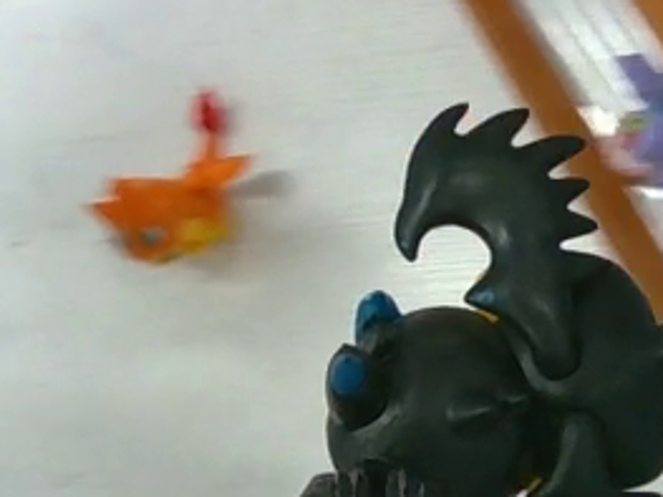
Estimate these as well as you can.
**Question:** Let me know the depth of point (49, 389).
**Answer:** 51.0cm.

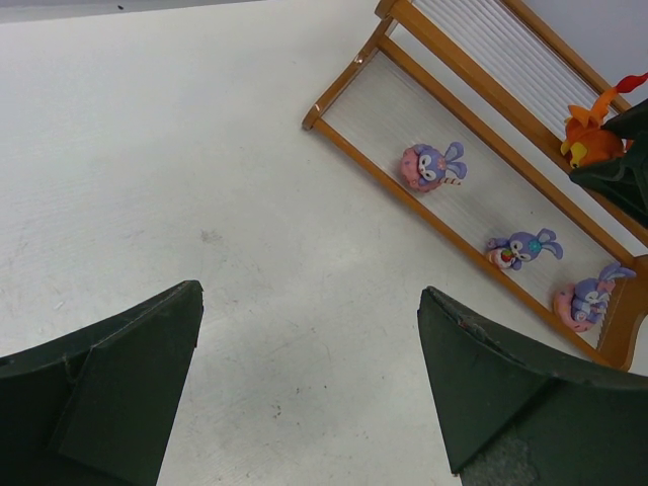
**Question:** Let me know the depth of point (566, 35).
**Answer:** 68.3cm.

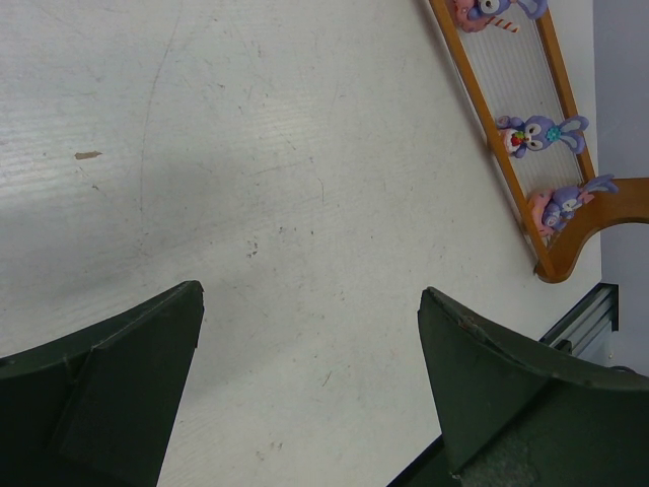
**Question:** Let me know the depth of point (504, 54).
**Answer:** 43.5cm.

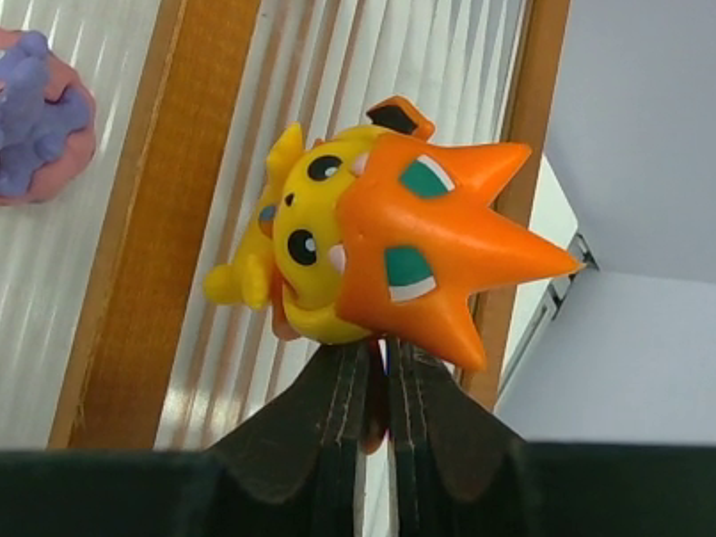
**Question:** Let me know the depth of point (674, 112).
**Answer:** 45.7cm.

